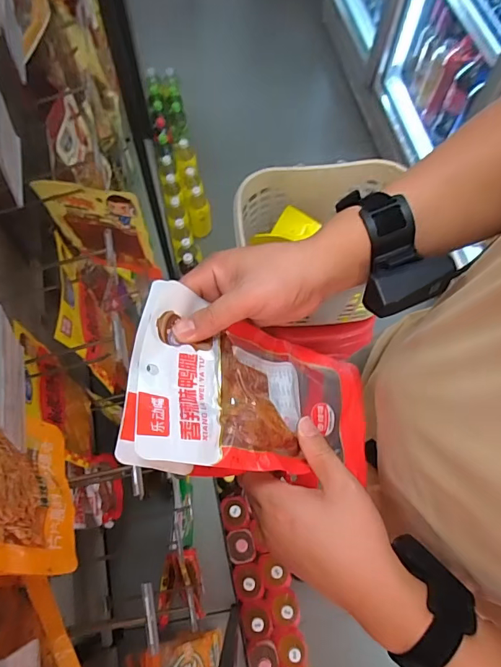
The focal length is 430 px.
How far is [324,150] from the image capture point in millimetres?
2236

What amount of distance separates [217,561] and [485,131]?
3.594 ft

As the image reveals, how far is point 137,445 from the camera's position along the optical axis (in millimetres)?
279

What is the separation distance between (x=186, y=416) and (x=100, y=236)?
0.550 m

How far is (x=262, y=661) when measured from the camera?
2.974ft

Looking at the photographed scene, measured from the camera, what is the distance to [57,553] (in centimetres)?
36.7

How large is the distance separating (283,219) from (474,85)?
0.975 m

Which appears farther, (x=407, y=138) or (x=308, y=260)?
(x=407, y=138)

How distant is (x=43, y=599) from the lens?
373 mm

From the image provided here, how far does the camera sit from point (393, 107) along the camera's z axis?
74.92 inches

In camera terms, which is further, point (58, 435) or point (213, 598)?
point (213, 598)

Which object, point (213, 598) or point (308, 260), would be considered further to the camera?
point (213, 598)

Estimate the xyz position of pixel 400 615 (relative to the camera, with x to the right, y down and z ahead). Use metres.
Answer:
(0.105, 0.200, 0.282)

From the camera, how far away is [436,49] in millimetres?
1740

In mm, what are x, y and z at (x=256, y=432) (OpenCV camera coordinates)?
(3, 80, 327)

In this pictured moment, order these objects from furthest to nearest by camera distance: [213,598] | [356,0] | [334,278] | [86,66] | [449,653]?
[356,0], [213,598], [86,66], [334,278], [449,653]

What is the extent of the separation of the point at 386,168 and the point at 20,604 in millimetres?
1014

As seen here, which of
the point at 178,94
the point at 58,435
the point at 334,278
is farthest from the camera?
the point at 178,94

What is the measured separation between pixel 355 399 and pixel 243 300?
0.174 meters

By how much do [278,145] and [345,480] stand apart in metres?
2.199

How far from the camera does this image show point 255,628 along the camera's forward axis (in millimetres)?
944

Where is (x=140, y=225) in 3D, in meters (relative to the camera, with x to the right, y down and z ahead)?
(-0.181, -0.164, 0.712)

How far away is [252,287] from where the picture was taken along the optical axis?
1.127ft
